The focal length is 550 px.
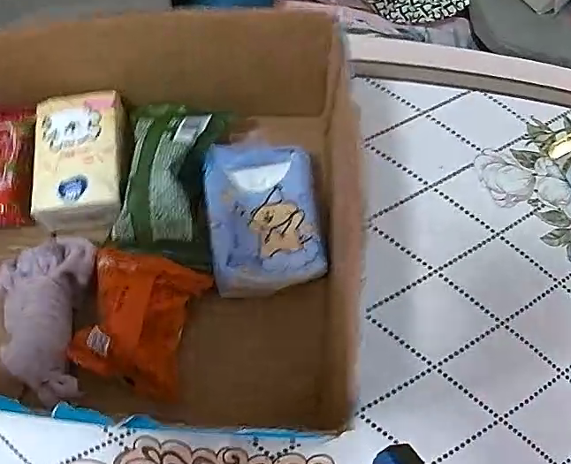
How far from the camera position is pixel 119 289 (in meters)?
0.32

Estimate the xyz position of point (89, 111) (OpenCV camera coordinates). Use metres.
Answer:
(-0.137, -0.089, 0.368)

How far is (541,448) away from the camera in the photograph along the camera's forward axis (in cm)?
33.6

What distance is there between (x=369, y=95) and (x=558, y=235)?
188 mm

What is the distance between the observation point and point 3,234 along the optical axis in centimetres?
37.9

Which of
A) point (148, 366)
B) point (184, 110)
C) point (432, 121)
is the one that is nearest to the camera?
point (148, 366)

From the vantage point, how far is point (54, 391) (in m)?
0.31

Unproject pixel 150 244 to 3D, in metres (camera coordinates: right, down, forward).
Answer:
(-0.088, 0.008, 0.351)

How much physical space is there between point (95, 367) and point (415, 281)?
8.87 inches

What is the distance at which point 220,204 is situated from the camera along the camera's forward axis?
1.135 ft

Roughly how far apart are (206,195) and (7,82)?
0.18 m

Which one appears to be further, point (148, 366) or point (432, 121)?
point (432, 121)

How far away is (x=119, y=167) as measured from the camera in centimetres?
36.1

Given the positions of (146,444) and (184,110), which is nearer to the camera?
(146,444)

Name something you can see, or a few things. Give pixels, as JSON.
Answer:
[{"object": "box", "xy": [345, 228]}]

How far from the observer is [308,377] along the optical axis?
0.34m

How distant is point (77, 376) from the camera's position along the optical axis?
13.12 inches

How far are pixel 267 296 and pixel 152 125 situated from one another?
14.0 centimetres
